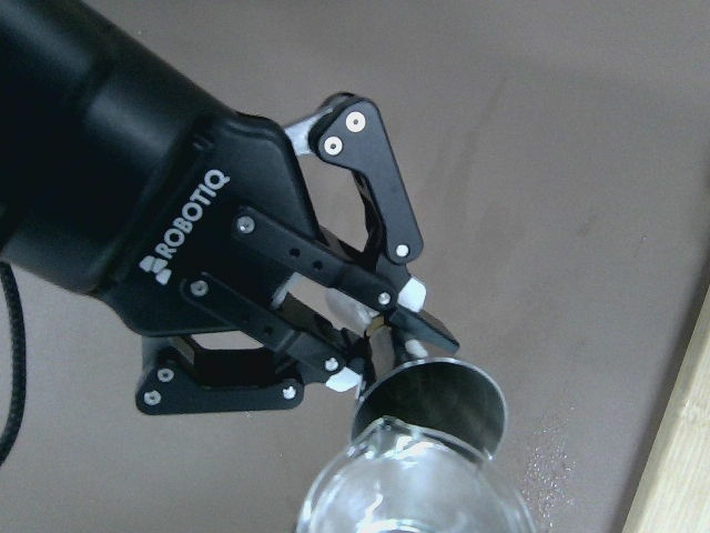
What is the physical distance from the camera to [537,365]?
345mm

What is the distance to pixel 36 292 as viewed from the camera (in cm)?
40.1

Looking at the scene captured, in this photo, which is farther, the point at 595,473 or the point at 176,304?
the point at 595,473

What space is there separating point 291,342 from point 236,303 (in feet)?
0.078

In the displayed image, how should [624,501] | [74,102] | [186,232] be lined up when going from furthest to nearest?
[624,501] → [186,232] → [74,102]

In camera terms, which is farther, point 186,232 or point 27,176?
point 186,232

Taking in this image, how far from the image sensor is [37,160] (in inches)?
4.91

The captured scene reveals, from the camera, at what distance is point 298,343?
174mm

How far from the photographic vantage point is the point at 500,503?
0.117 metres

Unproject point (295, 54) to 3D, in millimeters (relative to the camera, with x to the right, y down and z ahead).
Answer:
(-45, -155, 379)

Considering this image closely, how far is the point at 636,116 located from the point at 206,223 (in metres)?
0.312

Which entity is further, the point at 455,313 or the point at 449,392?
the point at 455,313

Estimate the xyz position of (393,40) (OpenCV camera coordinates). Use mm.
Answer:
(27, -161, 368)

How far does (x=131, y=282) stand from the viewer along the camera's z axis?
15.3cm

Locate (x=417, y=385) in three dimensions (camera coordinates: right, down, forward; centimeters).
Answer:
(1.9, 3.7, 15.8)

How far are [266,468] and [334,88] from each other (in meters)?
0.279

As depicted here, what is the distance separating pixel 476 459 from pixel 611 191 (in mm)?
273

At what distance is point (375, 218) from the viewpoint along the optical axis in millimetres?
171

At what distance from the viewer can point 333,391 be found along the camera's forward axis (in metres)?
0.364

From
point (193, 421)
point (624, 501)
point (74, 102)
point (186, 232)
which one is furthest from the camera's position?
point (193, 421)

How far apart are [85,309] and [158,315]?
10.90 inches

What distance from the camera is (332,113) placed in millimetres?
155

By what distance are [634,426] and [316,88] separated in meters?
0.318
